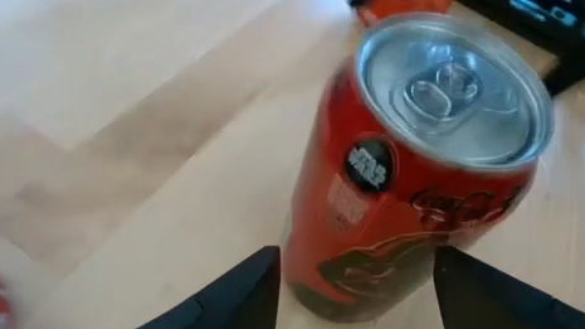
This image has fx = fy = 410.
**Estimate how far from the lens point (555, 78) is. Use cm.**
Roughly 12.4 centimeters from the viewpoint.

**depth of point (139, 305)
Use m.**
Looks like 0.178 meters.

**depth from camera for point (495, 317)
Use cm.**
Point (495, 317) sits about 7.1 centimeters away.

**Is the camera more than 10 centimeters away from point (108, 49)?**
Yep.

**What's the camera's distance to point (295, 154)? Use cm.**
Close to 23.9 centimeters.

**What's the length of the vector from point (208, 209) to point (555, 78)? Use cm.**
16.0 centimeters or so.

